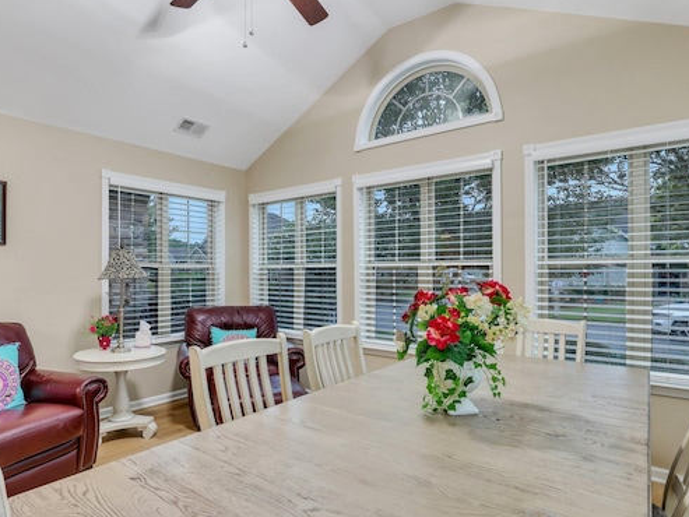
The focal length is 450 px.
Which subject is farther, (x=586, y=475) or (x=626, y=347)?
(x=626, y=347)

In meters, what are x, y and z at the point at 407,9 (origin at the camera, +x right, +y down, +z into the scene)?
(0.53, -2.14, 3.91)

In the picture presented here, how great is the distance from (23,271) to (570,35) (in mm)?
4513

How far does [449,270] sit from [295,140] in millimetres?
2227

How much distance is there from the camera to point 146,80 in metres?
3.66

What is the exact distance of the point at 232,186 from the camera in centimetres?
516

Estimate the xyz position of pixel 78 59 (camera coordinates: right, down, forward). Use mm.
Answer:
(-1972, -1474, 3253)

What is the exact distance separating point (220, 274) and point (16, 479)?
2918 millimetres

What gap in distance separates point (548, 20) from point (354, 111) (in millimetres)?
1759

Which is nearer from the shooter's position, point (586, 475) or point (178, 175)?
point (586, 475)

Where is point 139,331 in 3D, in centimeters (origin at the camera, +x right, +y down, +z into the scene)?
(-183, 65, 386)

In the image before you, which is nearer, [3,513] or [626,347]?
[3,513]

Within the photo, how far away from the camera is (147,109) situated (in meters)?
3.94

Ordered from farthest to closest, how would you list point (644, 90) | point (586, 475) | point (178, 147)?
point (178, 147) > point (644, 90) > point (586, 475)

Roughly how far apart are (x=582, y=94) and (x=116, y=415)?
14.3 ft

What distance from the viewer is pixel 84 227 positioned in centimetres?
383

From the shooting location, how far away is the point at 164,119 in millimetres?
4110

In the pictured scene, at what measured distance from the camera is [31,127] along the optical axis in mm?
3508

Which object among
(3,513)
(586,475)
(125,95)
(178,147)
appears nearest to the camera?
(3,513)

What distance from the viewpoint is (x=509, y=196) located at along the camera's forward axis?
3501mm

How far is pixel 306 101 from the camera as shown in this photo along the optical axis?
15.3ft

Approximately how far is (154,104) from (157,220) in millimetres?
1136

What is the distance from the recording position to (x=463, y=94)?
3852 mm
